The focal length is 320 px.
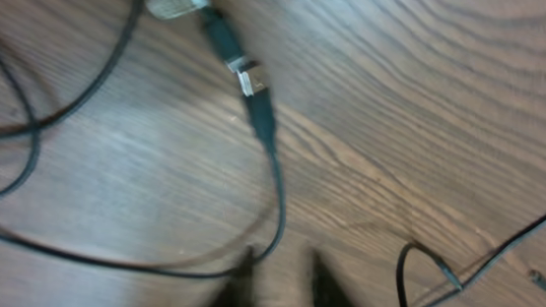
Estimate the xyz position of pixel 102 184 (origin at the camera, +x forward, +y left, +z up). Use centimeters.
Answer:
(19.6, 10.2, -1.9)

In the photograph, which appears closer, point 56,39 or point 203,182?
point 56,39

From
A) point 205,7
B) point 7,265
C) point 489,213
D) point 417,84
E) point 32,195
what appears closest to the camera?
point 205,7

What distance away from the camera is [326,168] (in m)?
0.207

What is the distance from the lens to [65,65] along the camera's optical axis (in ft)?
0.501

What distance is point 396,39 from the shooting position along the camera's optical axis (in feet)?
0.526

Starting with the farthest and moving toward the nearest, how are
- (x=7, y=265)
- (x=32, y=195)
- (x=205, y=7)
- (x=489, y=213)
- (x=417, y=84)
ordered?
(x=489, y=213) → (x=7, y=265) → (x=32, y=195) → (x=417, y=84) → (x=205, y=7)

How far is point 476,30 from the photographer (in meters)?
0.161

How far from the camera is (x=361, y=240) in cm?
25.5

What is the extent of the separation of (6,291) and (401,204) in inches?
11.87

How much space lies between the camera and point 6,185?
0.190 meters

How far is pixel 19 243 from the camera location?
0.719 feet

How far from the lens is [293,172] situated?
20.6cm

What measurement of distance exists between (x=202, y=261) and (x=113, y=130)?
0.412 feet

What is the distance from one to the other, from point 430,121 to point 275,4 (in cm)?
11.7

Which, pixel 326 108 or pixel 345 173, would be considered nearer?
pixel 326 108

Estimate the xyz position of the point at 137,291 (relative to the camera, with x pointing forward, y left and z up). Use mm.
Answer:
(265, 110, -112)

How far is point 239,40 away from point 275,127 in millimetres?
53

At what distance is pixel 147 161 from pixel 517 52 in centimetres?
22.0

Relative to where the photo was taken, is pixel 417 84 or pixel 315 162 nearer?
pixel 417 84

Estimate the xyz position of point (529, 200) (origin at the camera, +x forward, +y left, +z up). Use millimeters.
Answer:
(248, -208, -38)

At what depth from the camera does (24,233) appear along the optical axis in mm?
214

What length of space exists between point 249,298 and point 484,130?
202 mm
